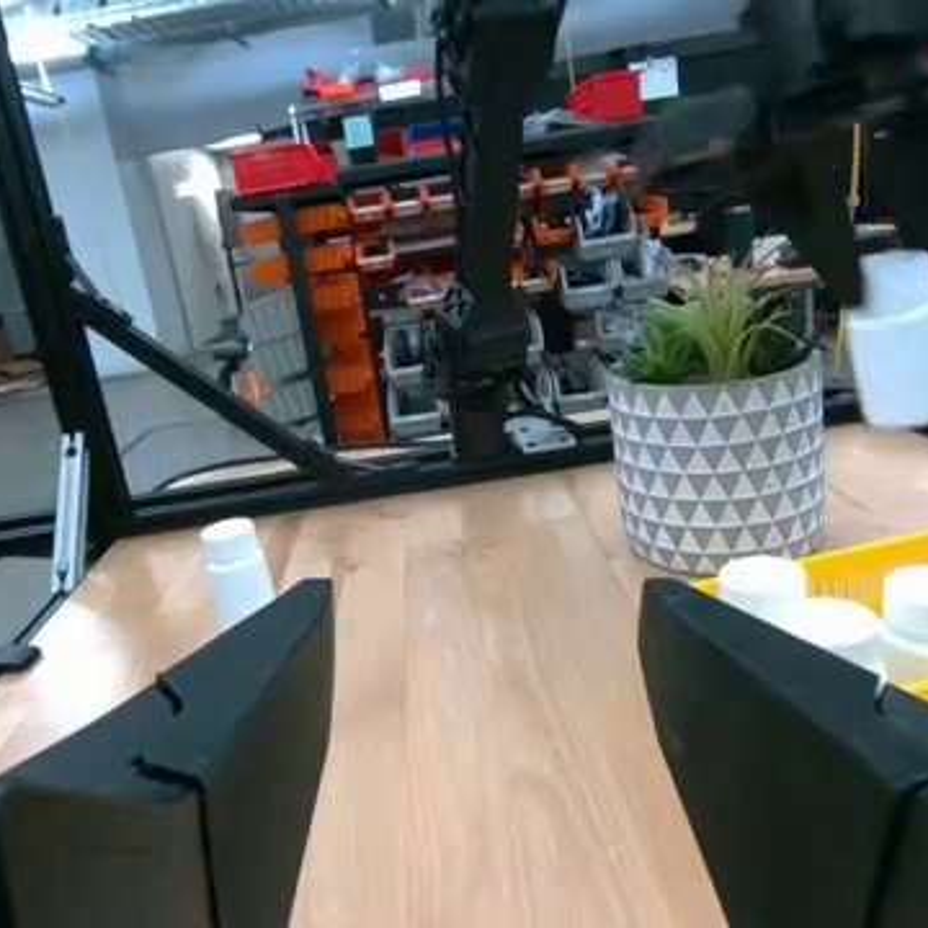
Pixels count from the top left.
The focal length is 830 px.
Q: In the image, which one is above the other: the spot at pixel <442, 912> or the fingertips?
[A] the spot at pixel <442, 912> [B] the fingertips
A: [B] the fingertips
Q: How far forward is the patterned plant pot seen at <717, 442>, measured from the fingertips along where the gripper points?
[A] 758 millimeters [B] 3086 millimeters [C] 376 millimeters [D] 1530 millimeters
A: [C] 376 millimeters
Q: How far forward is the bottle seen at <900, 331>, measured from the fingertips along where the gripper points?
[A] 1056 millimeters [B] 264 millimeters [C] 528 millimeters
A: [B] 264 millimeters
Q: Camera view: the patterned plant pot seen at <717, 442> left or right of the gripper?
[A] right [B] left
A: [A] right
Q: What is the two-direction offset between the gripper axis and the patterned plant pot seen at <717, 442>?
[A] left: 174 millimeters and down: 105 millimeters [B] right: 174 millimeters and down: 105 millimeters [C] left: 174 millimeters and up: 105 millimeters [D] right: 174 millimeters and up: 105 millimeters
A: [B] right: 174 millimeters and down: 105 millimeters
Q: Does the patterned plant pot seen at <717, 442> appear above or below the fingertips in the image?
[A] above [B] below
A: [A] above
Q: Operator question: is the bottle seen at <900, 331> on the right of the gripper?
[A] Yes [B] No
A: [A] Yes
